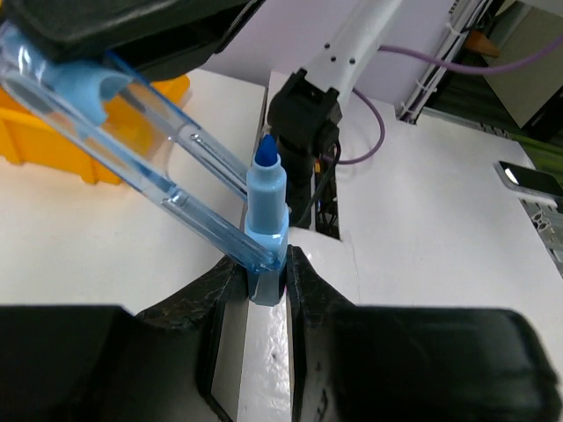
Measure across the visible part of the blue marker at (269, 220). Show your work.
Actual size ≈ 1.3 cm
Opposite edges: (245, 219), (289, 221)
Size in the image = sqrt((289 - 245)^2 + (221 - 219)^2) = 44 px
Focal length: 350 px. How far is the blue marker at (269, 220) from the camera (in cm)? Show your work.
Distance = focal length * actual size / size in the image = 350 * 1.3 / 44 = 10.3 cm
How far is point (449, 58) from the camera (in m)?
0.633
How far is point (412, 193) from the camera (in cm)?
58.5
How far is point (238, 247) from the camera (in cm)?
10.1
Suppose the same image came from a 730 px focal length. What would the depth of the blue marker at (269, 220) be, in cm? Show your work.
Distance = focal length * actual size / size in the image = 730 * 1.3 / 44 = 21.6 cm
